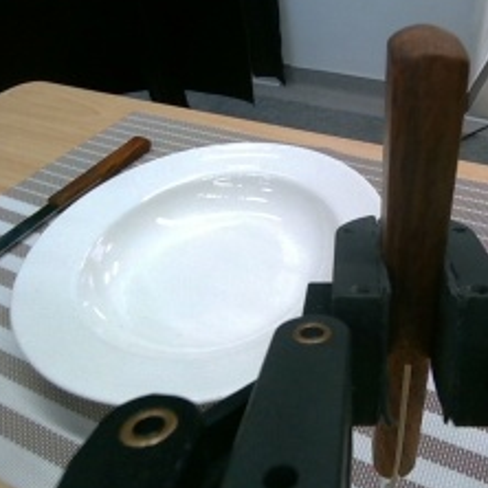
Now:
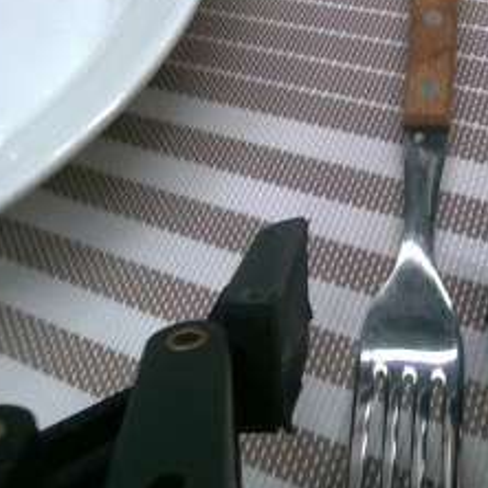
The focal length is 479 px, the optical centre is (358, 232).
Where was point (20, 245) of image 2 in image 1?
hidden
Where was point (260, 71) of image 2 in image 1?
hidden
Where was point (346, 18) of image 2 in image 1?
hidden
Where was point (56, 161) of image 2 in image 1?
hidden
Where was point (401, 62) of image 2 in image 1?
hidden
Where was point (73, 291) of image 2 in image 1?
hidden
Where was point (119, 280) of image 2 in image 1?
hidden
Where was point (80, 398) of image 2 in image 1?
hidden
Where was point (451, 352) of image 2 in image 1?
out of view
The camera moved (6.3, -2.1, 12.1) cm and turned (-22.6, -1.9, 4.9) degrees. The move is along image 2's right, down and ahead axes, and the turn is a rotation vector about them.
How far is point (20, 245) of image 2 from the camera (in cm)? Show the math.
In image 1: hidden, so can't triangulate
Estimated depth ≈ 13.7 cm
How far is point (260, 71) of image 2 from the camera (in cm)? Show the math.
In image 1: hidden, so can't triangulate
Estimated depth ≈ 15.5 cm
